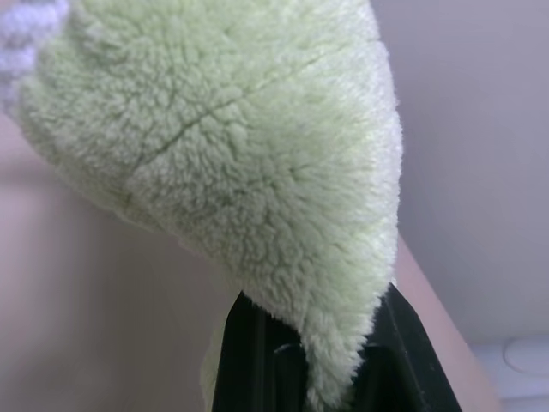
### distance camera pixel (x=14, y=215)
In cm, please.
14.8 centimetres

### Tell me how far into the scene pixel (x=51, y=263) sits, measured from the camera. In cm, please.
15.2 centimetres

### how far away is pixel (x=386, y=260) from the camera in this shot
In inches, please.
2.4 inches

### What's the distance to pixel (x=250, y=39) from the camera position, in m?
0.057 metres

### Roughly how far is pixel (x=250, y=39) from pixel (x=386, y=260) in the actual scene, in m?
0.045 metres

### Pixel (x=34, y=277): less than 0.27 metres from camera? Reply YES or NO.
YES

